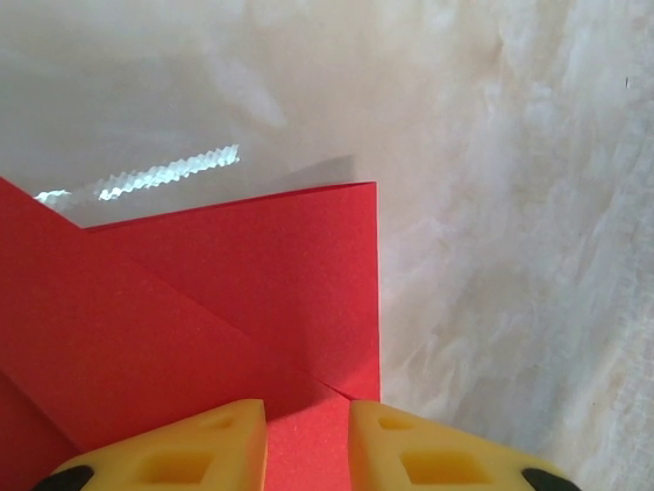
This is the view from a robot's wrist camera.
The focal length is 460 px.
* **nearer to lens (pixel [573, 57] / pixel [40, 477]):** Pixel [40, 477].
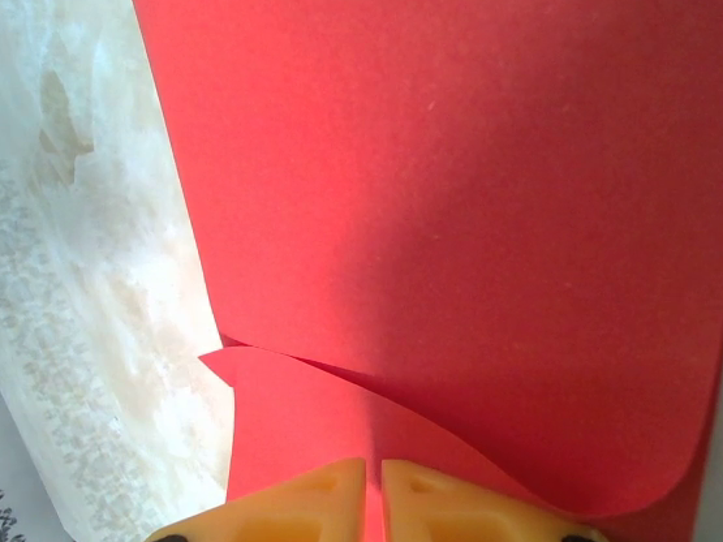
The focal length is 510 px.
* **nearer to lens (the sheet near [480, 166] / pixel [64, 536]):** The sheet near [480, 166].
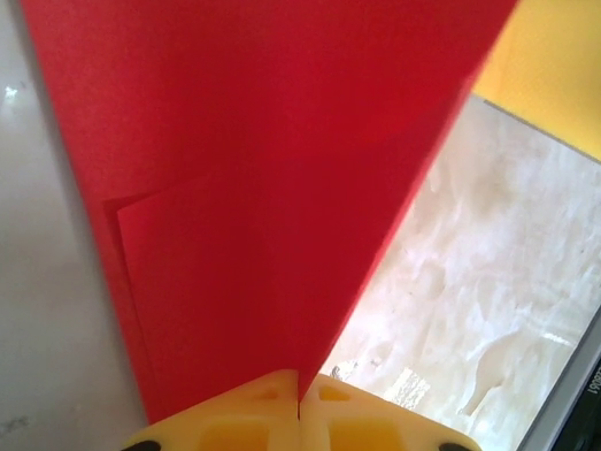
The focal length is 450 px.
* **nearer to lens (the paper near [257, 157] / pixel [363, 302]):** The paper near [257, 157].
